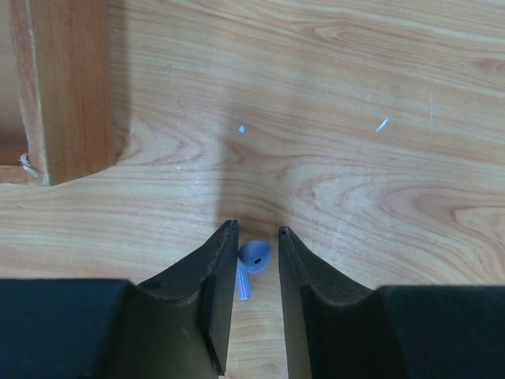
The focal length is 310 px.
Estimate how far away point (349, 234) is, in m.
0.153
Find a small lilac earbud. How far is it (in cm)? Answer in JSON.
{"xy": [255, 254], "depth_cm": 14.9}
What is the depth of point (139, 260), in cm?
15.6
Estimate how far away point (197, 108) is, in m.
0.139
